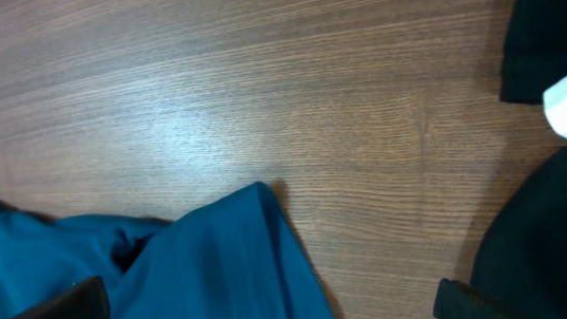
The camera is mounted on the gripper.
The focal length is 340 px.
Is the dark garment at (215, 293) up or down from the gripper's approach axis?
down
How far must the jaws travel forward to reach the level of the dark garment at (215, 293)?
around 0.126 m
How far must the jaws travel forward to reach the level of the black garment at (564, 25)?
around 0.121 m
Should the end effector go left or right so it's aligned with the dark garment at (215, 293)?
left
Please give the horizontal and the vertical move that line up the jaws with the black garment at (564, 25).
0.148 m to the right; 0.066 m up
